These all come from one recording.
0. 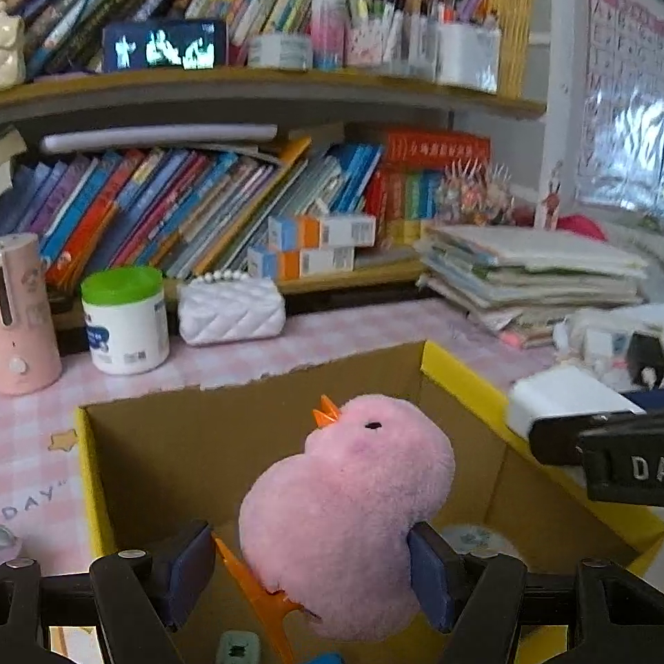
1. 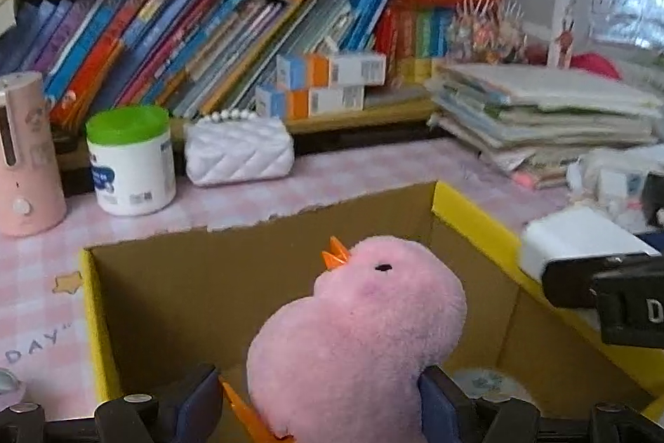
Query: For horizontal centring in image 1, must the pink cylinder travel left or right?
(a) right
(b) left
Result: (a) right
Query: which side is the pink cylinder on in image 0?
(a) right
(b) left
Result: (b) left
